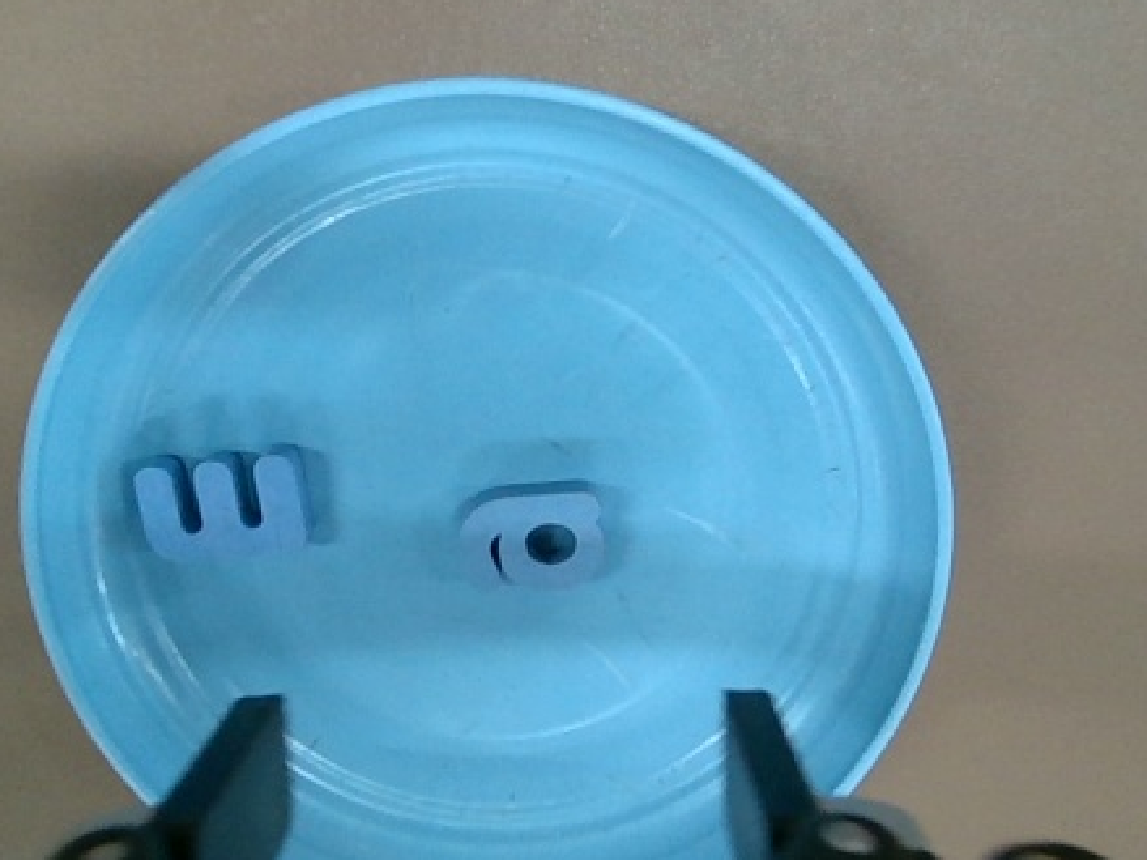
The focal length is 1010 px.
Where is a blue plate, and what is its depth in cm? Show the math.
Position in the image: (463, 291)
Endpoints: (134, 788), (833, 232)
Size in pixels = √((833 - 134)² + (788 - 232)²) = 893 px
Actual size ≈ 19.5 cm
Distance = focal length × actual size / size in pixels = 1010 × 19.5 / 893 = 22.1 cm
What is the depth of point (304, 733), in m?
0.242
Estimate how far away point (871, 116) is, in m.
0.217
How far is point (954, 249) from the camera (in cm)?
22.4
